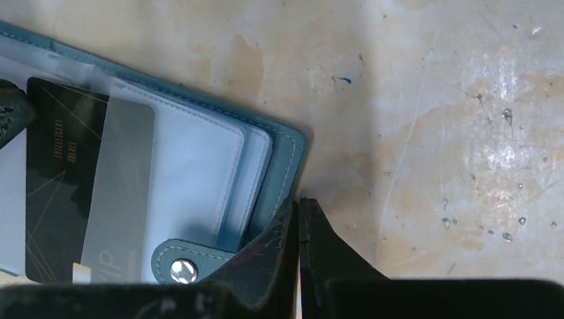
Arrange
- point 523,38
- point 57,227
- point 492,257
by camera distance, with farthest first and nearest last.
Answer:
point 57,227
point 492,257
point 523,38

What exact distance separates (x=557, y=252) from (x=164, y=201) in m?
0.140

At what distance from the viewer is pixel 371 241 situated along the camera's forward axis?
0.150 metres

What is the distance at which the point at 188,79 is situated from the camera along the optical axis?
0.150 metres

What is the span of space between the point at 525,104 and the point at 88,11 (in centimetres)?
15.4

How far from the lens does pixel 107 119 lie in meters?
0.154

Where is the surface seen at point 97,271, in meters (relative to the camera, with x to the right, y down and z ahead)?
(-0.073, 0.045, 0.172)

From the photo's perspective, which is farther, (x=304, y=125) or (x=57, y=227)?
(x=57, y=227)

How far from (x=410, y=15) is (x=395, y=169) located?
0.051 m

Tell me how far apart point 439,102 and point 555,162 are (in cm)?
4.3

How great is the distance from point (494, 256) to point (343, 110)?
7.4 cm

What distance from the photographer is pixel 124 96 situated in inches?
5.93

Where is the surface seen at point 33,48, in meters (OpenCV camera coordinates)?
(-0.092, -0.041, 0.158)

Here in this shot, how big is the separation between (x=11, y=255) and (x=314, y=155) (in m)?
0.138

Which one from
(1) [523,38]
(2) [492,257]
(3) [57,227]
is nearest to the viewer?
(1) [523,38]

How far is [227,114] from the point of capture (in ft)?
0.485

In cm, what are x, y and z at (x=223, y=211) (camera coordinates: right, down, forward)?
(-2.1, 1.9, 15.1)

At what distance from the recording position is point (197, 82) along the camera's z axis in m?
0.150

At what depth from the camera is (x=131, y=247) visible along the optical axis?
164 millimetres

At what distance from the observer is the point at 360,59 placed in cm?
13.4

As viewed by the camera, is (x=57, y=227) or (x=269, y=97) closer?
(x=269, y=97)

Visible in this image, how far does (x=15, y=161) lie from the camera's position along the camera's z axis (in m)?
0.169
